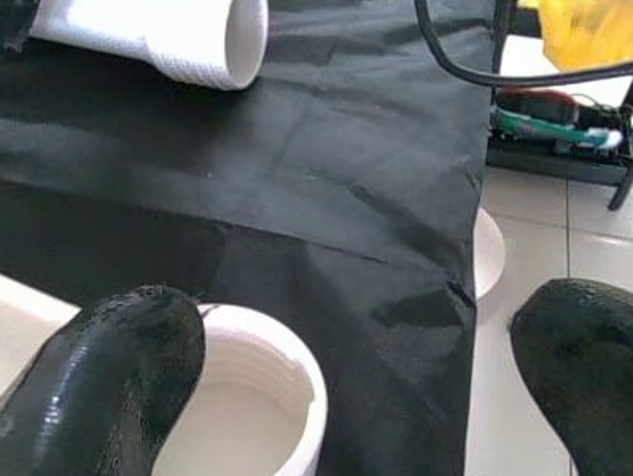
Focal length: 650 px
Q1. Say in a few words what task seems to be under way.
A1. handling white cups or containers

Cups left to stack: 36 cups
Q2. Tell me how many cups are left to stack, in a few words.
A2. 36 cups

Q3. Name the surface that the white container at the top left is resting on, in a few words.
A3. a black cloth-like covering

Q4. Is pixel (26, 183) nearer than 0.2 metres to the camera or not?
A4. No

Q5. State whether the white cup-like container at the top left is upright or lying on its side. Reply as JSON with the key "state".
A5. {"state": "lying on its side"}

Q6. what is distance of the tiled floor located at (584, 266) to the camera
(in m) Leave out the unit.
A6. 0.960

